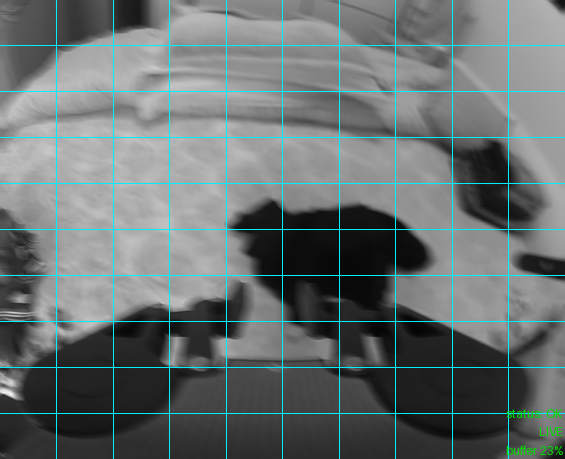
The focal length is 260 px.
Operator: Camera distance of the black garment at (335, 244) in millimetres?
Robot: 536
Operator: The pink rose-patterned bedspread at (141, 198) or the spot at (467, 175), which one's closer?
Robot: pink rose-patterned bedspread at (141, 198)
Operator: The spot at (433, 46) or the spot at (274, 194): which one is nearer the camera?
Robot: spot at (274, 194)
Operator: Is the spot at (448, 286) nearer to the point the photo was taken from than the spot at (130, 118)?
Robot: Yes.
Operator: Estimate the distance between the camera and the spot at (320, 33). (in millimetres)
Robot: 654
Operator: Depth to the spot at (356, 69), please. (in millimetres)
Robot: 645
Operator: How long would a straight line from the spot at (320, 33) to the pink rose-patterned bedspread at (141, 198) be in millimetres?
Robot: 698
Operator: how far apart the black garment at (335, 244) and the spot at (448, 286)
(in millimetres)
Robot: 335
